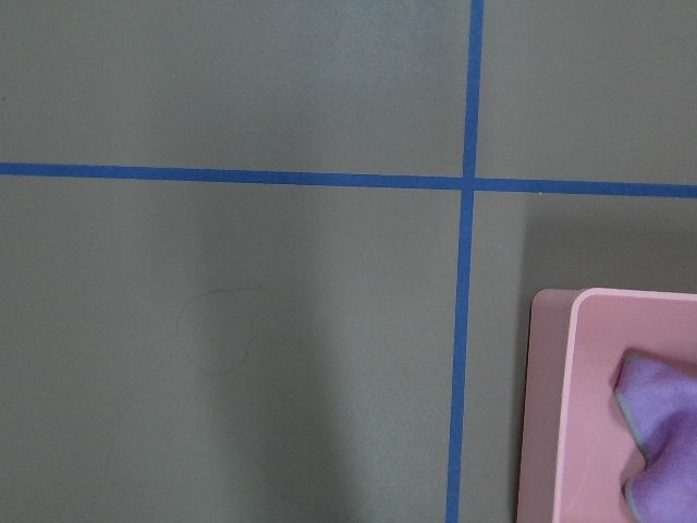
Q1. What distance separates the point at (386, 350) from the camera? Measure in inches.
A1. It's 15.9 inches away.

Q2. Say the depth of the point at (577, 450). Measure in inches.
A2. Roughly 15.6 inches.

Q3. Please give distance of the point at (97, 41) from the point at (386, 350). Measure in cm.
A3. Looks like 34.1 centimetres.

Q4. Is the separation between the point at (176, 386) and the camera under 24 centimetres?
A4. No.

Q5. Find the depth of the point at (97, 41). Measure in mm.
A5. The camera is 406 millimetres from the point at (97, 41).

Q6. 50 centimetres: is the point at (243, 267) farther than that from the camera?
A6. No.

